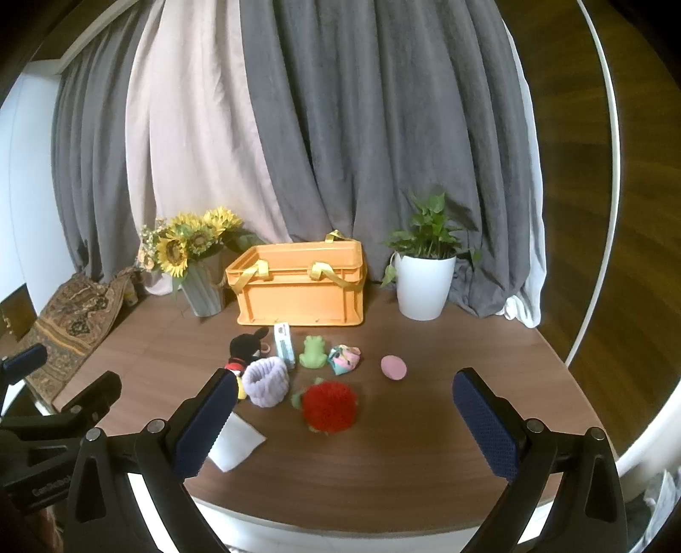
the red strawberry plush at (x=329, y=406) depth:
318 mm
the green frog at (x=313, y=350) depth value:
455 mm
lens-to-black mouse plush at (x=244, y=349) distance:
434 mm
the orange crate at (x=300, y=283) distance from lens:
524 mm
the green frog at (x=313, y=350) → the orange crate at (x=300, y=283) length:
143 mm
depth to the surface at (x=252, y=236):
665 mm
